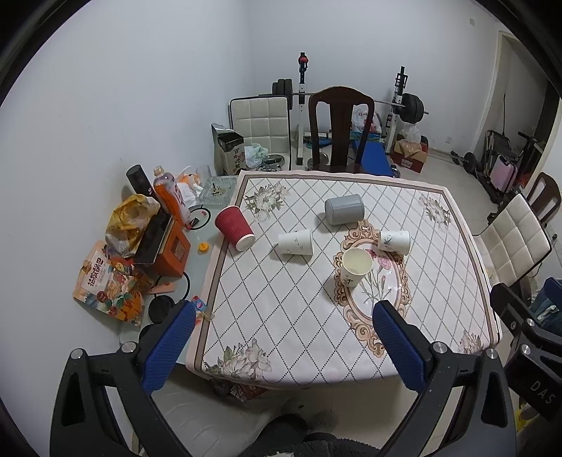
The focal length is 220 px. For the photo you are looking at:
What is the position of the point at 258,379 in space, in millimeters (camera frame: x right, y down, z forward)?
(-53, 308, 399)

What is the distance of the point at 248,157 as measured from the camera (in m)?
1.26

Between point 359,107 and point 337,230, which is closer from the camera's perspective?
point 337,230

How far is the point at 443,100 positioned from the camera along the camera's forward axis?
1649mm

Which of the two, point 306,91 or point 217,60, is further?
point 306,91

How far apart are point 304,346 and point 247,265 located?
0.26 metres

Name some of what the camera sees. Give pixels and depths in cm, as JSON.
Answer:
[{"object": "white cup", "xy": [296, 242], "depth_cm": 54.3}, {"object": "cream paper cup", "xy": [355, 271], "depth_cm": 46.5}, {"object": "dark wooden chair", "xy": [342, 130], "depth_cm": 120.1}, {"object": "red ribbed cup", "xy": [234, 227], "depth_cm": 56.9}, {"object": "grey cup", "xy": [343, 209], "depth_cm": 58.7}, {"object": "orange box", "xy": [172, 253], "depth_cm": 51.7}]

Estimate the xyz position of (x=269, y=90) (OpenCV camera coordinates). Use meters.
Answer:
(-0.143, -1.593, 1.942)

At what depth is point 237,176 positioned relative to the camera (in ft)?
2.69

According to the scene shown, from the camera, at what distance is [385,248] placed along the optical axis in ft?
1.81

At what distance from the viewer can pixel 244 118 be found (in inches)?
51.36

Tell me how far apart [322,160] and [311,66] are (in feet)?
3.59

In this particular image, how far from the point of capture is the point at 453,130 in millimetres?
1929

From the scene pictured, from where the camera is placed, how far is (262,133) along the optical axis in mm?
1366

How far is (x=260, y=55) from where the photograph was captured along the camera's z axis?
1599 millimetres

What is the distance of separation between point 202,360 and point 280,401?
0.37 meters

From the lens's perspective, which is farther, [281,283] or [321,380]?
[281,283]

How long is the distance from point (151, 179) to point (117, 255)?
306mm
